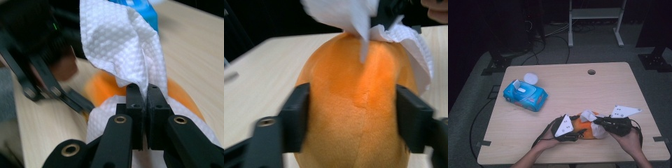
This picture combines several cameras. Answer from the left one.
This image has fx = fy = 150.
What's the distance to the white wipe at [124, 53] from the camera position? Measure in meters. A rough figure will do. Approximately 0.10 m.
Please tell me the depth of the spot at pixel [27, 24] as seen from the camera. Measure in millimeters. Somewhere near 156 mm.
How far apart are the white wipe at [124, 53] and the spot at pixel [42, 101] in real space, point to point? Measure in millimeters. Just about 229 mm.
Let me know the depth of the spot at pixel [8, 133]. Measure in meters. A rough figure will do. The spot at pixel [8, 133] sits about 0.33 m away.
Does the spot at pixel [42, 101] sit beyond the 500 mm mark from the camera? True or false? false
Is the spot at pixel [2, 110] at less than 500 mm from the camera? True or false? false
